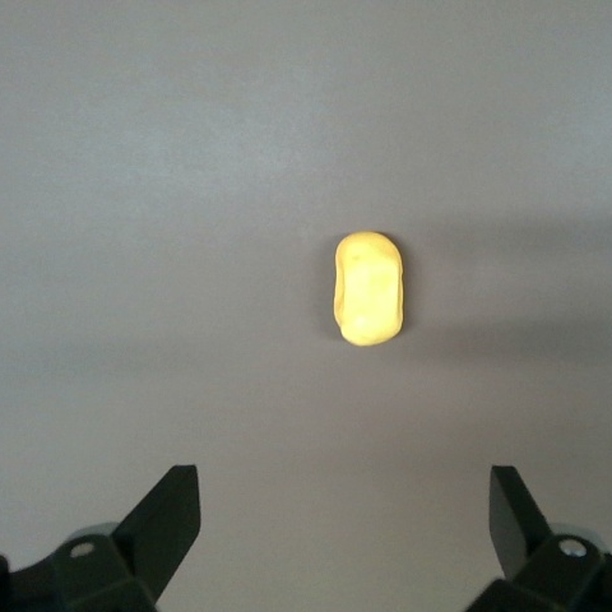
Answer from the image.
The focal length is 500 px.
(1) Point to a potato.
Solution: [370, 288]
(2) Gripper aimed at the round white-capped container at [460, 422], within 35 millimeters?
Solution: No round white-capped container in this image.
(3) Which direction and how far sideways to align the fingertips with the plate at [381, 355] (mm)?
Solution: Not visible.
